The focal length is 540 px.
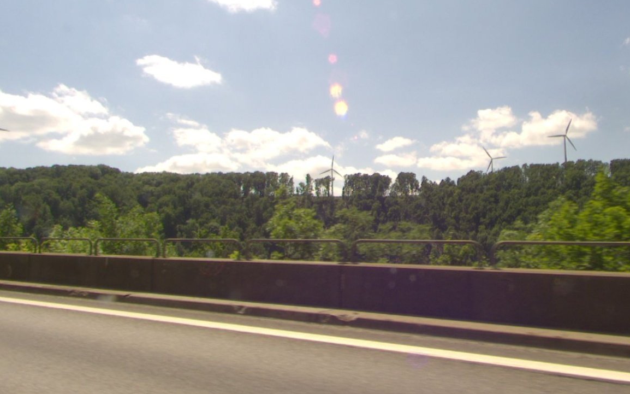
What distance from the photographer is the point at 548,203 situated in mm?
14980

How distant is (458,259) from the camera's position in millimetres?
21711

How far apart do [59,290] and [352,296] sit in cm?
759

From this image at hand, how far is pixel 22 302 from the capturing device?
11.8 m

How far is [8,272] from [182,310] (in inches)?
322

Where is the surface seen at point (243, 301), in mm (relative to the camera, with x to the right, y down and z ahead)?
(-1274, 1843, 9916)

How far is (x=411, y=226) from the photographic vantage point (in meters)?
16.2

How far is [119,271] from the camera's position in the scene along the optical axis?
41.6 feet

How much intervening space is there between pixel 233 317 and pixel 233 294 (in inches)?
55.2

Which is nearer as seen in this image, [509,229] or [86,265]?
[86,265]

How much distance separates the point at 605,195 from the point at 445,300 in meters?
7.22

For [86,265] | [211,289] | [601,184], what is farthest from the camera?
[86,265]

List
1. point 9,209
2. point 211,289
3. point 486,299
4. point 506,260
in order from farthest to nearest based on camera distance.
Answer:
point 9,209, point 506,260, point 211,289, point 486,299

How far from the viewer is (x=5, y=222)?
87.8 feet

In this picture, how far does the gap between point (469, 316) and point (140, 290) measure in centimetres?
759

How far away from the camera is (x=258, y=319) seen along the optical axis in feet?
29.0

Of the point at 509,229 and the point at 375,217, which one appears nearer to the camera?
the point at 375,217

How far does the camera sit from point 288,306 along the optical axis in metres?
9.24

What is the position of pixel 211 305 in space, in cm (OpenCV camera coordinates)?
(-184, 189, 988)

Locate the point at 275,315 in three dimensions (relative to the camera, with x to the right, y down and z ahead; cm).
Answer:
(-64, 189, 892)

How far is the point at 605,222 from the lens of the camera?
1231 centimetres

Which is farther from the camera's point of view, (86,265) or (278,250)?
(278,250)

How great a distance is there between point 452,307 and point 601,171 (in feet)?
24.7
